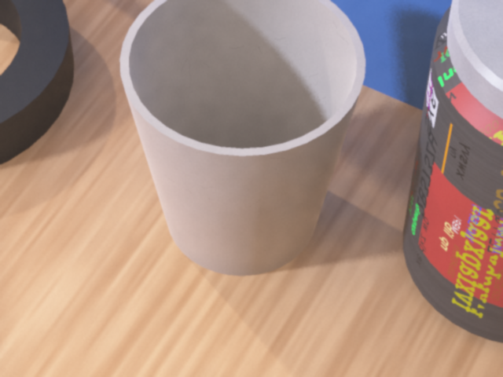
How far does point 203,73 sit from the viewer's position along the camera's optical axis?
534mm

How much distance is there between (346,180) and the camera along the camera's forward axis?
56.7 centimetres

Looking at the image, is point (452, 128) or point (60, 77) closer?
point (452, 128)

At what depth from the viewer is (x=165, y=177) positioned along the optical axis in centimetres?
49.5

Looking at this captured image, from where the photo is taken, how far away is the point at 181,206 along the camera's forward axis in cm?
50.5

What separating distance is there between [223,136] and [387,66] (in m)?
0.076

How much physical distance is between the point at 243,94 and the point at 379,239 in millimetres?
77

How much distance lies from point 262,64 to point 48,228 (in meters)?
0.105

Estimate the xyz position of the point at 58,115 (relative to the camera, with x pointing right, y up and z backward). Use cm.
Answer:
(-7.9, 3.0, -58.4)

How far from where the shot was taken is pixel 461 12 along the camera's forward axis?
0.440 m

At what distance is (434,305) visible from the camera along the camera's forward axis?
52.2 cm

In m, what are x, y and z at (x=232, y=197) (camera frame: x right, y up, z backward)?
(-0.007, -0.003, -0.485)

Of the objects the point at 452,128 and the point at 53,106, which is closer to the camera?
the point at 452,128

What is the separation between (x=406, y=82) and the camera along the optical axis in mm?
582

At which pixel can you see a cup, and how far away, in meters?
(242, 103), 0.550 meters

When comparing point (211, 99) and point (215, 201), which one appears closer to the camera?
point (215, 201)

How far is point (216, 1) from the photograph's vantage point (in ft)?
1.686

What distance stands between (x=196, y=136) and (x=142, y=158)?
3.0 cm
